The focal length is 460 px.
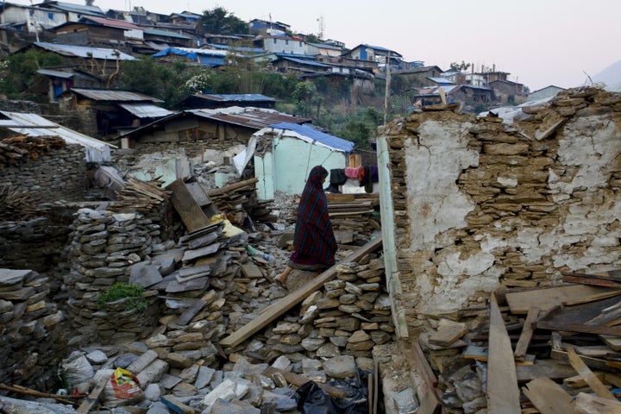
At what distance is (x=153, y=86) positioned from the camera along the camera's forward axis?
27641 millimetres

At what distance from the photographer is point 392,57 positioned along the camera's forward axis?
53156 mm

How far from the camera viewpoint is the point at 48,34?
3612 cm

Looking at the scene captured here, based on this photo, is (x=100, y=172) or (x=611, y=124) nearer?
(x=611, y=124)

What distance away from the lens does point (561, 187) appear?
4.45 meters

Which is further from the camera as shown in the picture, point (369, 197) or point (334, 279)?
point (369, 197)

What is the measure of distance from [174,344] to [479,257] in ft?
12.0

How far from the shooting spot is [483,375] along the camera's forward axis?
10.9 ft

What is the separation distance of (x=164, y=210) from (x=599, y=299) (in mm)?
6054

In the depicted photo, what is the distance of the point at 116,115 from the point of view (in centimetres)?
2430

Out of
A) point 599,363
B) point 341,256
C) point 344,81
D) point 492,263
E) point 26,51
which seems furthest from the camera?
point 344,81

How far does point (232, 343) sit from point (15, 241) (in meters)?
4.84

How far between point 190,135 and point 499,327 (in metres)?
17.3

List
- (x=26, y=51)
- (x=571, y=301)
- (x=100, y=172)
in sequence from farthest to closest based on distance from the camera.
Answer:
1. (x=26, y=51)
2. (x=100, y=172)
3. (x=571, y=301)

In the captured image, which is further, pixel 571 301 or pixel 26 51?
pixel 26 51

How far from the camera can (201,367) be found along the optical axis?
520cm

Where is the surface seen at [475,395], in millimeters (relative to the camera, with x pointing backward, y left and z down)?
(-3262, -1173, 1339)

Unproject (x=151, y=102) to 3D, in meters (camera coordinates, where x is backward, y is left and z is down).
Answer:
(-25.59, 8.87, -5.84)

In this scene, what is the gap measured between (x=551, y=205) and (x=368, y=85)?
126 feet

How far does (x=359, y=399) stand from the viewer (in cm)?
450

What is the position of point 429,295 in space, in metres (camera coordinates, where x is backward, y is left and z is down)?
(-4.74, -1.23, 0.91)

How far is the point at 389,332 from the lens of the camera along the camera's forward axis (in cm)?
531

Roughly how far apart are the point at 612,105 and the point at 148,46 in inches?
1527
